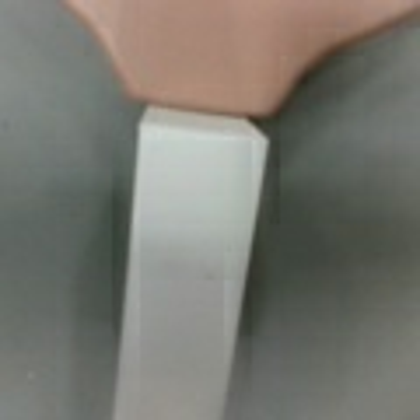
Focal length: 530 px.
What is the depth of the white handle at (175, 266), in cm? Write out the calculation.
Physical span ≈ 1.9 cm
Opposite edges: (130, 263), (242, 272)
Span in pixels = √((242 − 130)² + (272 − 263)²) = 112 px
Distance from the camera = focal length × physical span / span in pixels = 530 × 1.9 / 112 = 9.0 cm
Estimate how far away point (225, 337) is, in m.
0.095
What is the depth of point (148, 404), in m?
0.098
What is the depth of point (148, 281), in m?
0.090
